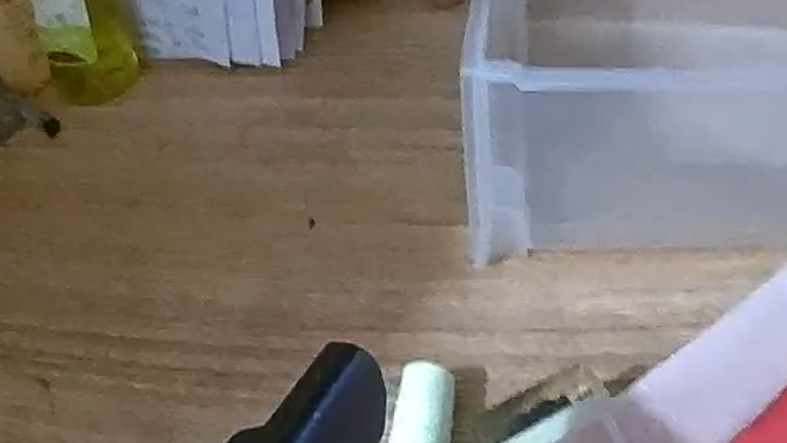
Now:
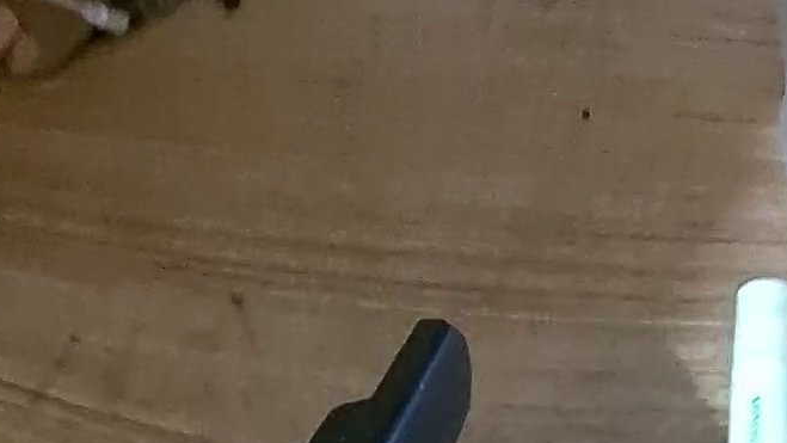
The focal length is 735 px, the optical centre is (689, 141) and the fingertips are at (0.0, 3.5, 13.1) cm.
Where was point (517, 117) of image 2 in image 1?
[258, 227]
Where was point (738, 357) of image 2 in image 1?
[394, 429]
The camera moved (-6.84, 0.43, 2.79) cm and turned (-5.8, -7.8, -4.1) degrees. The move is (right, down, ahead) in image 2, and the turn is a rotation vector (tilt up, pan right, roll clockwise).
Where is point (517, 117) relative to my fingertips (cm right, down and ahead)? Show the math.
In image 1: (258, 227)
Lens distortion: too large to triangulate
Estimated depth ≈ 21.6 cm
Right of the camera = (x - centre x) · depth / focal length = (517 - 689) · 21.6 / 735 = -5.1 cm
Down from the camera = (y - centre y) · depth / focal length = (117 - 141) · 21.6 / 735 = -0.7 cm
Offset = (right, down, depth) - fingertips = (-5.1, -0.7, 21.6) - (0.0, 3.5, 13.1) = (-5.1, -4.2, 8.5) cm
Between the fingers? no
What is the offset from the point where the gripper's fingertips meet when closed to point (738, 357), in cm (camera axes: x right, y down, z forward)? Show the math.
In image 1: (394, 429)
Lens distortion: too large to triangulate
Estimated depth ≈ 15.7 cm
Right of the camera ≈ 1.1 cm
Down from the camera ≈ 4.8 cm
Offset = (right, down, depth) - fingertips = (1.1, 4.8, 15.7) - (0.0, 3.5, 13.1) = (1.1, 1.3, 2.6) cm
Between the fingers? no
